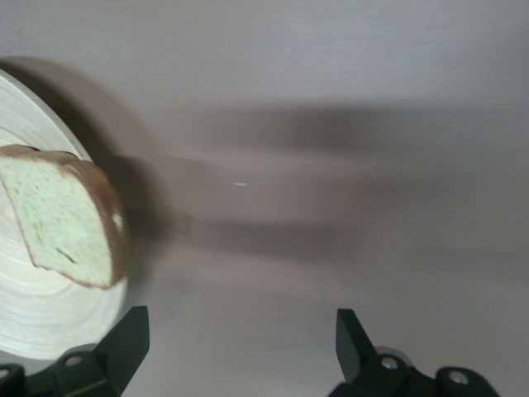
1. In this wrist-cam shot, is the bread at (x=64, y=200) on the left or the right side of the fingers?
Left
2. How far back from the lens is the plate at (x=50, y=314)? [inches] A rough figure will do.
Approximately 13 inches
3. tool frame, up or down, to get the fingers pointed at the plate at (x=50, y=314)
Down
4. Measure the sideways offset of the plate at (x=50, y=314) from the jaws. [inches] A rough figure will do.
8 inches left
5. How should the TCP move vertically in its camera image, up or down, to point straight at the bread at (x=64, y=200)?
Up
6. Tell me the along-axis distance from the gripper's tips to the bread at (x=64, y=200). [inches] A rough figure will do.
Approximately 3 inches
